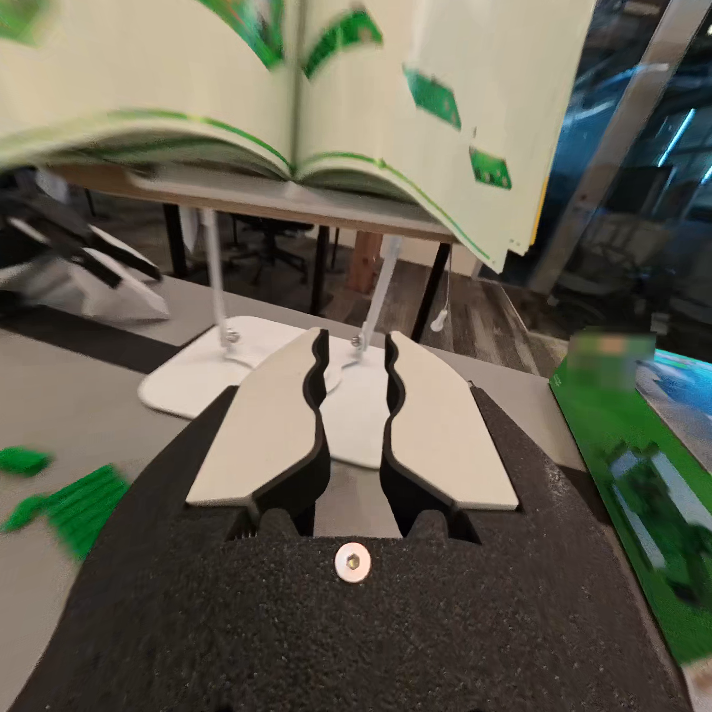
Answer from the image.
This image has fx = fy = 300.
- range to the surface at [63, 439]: 0.200 m
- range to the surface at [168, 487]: 0.064 m
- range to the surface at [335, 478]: 0.211 m
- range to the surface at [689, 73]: 2.980 m
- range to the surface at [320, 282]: 1.888 m
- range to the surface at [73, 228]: 0.286 m
